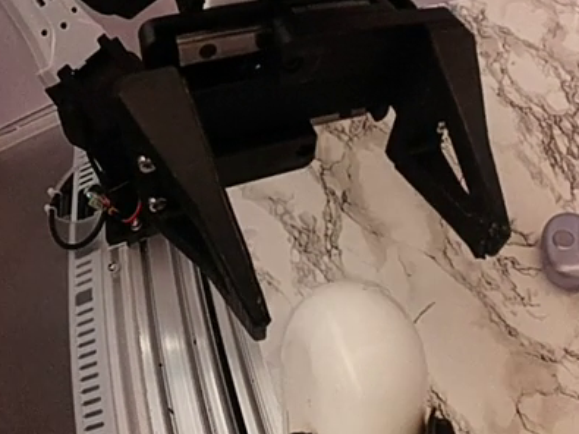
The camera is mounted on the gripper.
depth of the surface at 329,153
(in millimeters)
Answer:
About 488 mm.
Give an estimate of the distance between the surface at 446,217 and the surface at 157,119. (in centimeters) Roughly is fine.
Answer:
About 10 cm.
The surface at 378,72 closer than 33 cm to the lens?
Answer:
Yes.
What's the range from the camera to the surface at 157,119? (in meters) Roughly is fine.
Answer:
About 0.14 m.
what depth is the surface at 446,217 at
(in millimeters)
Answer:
About 172 mm.
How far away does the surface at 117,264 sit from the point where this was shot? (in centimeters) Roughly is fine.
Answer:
About 45 cm.
